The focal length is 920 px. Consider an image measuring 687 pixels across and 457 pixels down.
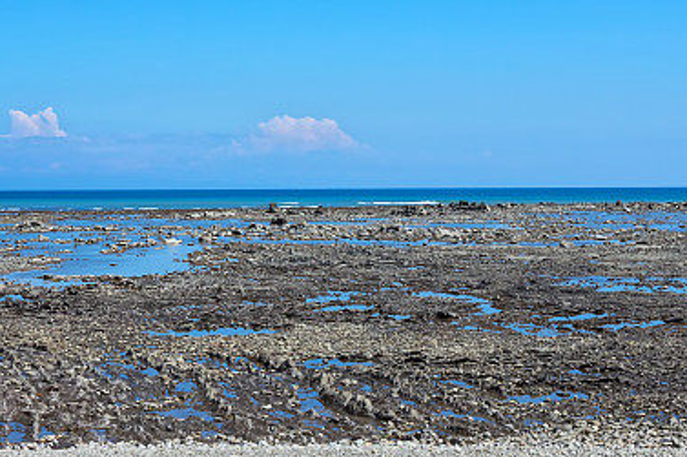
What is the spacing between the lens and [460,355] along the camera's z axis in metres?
19.9

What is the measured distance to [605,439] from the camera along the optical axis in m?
13.5

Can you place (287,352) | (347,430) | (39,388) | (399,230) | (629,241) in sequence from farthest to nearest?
(399,230) → (629,241) → (287,352) → (39,388) → (347,430)

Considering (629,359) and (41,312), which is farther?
(41,312)

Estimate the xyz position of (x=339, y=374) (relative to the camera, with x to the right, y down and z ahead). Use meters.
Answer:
(-0.05, 2.92, 18.46)

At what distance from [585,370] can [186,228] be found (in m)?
54.7

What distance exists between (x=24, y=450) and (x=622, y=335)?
14.4 m

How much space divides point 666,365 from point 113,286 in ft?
67.4

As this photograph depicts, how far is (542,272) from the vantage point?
36473 millimetres

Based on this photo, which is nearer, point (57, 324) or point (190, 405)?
point (190, 405)

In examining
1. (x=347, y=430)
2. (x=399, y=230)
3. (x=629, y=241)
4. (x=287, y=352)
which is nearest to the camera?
(x=347, y=430)

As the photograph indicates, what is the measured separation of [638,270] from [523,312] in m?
12.6

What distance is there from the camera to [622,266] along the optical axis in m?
38.2

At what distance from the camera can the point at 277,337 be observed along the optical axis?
73.8 feet

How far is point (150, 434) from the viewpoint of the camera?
14485mm

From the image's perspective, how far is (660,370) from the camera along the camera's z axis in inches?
719

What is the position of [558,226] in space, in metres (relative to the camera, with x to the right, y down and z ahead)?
(16.26, -0.10, 68.08)

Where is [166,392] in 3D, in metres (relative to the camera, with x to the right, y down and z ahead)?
(-3.20, 3.01, 17.18)

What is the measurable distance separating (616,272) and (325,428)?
24.4 metres

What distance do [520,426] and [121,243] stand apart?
143 ft

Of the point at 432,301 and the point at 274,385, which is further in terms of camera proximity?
the point at 432,301

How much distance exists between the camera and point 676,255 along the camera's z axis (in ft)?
141

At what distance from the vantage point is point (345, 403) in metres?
16.2
